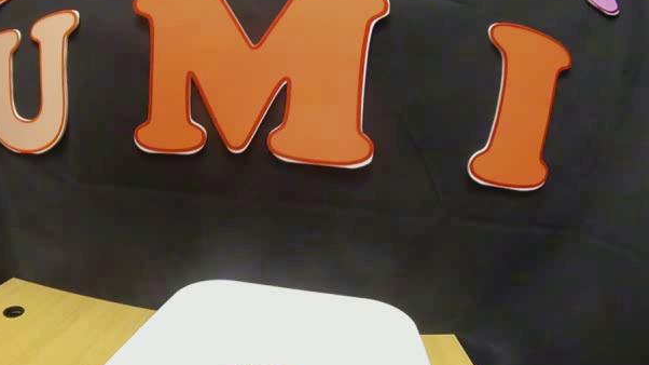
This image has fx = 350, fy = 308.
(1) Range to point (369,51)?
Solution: 452 millimetres
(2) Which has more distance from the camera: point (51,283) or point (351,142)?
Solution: point (51,283)
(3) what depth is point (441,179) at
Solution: 505 millimetres
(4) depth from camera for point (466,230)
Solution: 528 millimetres
